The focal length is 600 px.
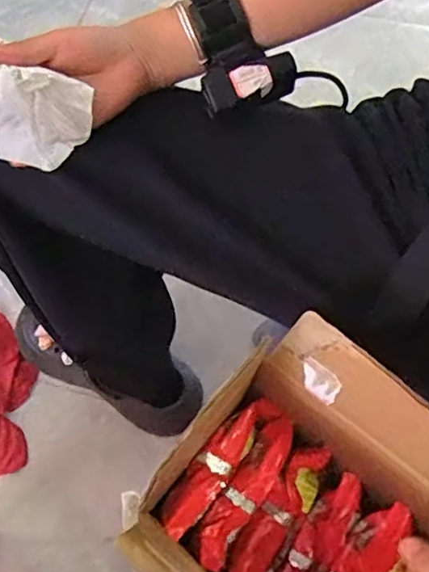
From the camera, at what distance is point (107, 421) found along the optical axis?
83.7 centimetres

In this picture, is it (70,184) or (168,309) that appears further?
(168,309)

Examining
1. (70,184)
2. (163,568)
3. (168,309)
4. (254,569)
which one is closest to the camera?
(163,568)

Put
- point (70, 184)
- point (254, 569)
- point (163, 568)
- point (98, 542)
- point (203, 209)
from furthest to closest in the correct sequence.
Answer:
point (98, 542), point (254, 569), point (203, 209), point (70, 184), point (163, 568)

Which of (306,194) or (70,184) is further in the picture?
(306,194)

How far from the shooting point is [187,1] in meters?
0.419

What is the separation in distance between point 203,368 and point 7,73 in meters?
0.564

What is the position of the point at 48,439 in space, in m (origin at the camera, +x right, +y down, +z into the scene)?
(-0.226, 0.206, 0.825)

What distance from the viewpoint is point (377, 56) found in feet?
3.379

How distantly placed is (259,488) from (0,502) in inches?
16.25

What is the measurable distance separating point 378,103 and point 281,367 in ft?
0.763

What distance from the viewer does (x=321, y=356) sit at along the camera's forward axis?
1.385 ft

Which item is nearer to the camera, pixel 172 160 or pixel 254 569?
pixel 172 160

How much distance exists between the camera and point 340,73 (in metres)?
1.011

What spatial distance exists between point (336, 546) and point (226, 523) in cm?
9.3

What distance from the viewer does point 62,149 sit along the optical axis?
1.289 feet

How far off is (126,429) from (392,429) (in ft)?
1.575

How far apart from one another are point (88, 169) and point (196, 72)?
0.364ft

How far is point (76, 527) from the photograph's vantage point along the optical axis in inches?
31.43

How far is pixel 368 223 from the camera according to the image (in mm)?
462

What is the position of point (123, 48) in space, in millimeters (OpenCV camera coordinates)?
(-66, -173, 414)

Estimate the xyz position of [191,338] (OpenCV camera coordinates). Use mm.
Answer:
(-34, 72, 849)

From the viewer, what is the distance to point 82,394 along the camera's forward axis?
84.9 centimetres
